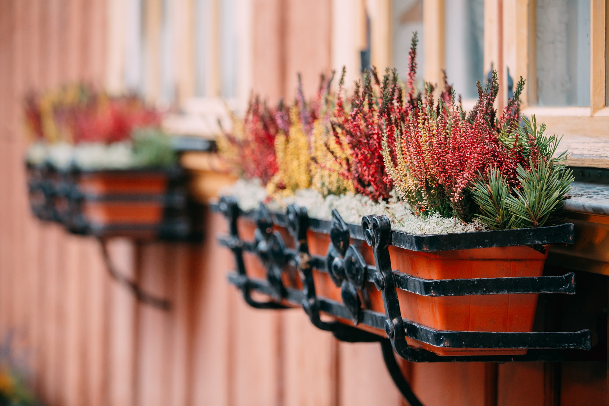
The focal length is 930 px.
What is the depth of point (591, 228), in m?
1.456
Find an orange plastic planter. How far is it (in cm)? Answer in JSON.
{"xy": [436, 269], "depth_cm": 138.8}
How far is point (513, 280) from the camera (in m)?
1.393
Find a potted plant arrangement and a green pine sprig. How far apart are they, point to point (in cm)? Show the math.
Potted plant arrangement: at (411, 192), depth ~ 150.4 cm
Green pine sprig: at (539, 195), depth ~ 137.6 cm
Difference across the image ~ 17.5 cm
Depth difference = 150.4 - 137.6 = 12.8 cm
Total distance = sqrt(difference across the image**2 + depth difference**2) = sqrt(17.5**2 + 12.8**2) = 21.7 cm
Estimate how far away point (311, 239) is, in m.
1.752
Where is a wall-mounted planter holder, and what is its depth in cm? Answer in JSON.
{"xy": [408, 286], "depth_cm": 142.7}
